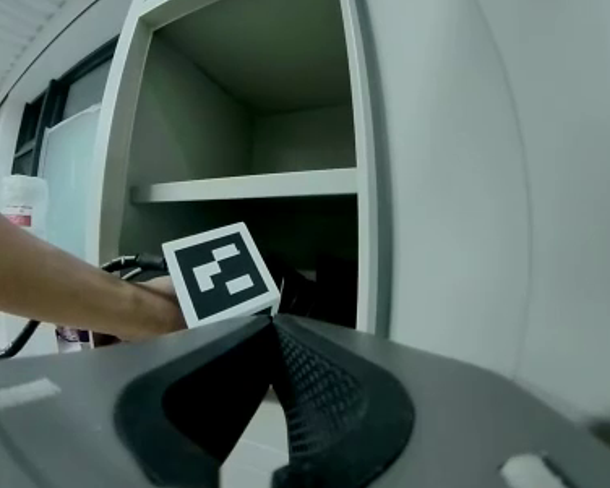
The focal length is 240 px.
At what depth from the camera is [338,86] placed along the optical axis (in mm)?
392

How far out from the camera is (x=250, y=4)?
0.184 m

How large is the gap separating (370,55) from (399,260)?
12.7 centimetres

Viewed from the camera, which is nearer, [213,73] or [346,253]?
[213,73]

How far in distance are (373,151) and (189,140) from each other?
12.06 inches

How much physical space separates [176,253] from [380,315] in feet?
0.461

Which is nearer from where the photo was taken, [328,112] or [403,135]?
[403,135]

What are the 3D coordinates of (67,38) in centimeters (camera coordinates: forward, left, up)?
(100.2, 196.4, 163.3)

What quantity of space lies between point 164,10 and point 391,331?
1.234ft

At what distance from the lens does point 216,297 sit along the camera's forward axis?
0.165 metres

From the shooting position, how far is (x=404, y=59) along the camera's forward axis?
114 millimetres

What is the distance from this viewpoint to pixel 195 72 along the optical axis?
0.977 ft

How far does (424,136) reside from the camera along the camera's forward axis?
115 mm

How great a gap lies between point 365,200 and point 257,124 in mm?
492

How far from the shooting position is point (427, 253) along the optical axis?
12.1cm

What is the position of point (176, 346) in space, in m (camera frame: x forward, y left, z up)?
(0.077, 0.043, -0.037)

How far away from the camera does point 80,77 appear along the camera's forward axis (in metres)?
1.404

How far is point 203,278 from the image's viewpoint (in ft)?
0.544

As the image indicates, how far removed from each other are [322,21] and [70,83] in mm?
2994

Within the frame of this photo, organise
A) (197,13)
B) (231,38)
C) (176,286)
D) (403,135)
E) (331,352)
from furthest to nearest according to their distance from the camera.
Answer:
1. (231,38)
2. (197,13)
3. (176,286)
4. (403,135)
5. (331,352)

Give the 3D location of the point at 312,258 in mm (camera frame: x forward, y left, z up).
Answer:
(543, -16, -32)

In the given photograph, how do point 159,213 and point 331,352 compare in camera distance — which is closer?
point 331,352

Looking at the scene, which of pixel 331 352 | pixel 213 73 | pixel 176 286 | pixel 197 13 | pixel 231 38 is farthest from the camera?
pixel 213 73
